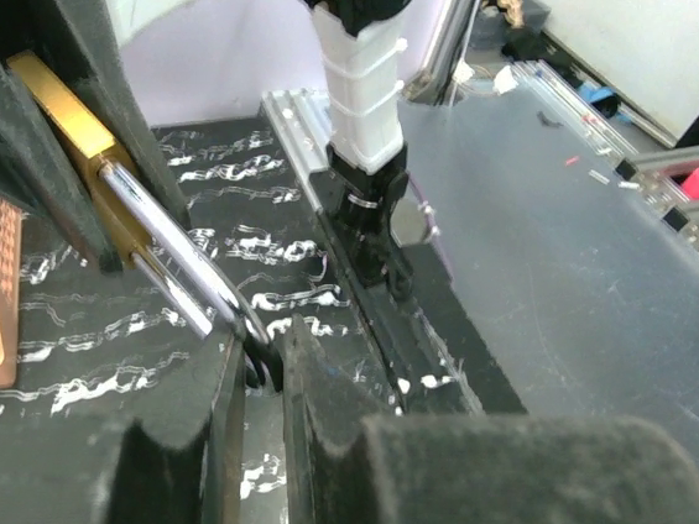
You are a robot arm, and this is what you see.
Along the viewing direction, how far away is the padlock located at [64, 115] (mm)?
About 127 millimetres.
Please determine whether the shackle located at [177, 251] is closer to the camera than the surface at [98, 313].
yep
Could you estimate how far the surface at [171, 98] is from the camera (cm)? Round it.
76 centimetres or so.
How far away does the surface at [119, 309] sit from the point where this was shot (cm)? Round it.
The surface at [119, 309] sits about 55 centimetres away.
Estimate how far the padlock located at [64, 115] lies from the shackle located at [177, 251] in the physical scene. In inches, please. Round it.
Close to 2 inches.
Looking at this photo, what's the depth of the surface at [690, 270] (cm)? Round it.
80 centimetres from the camera.
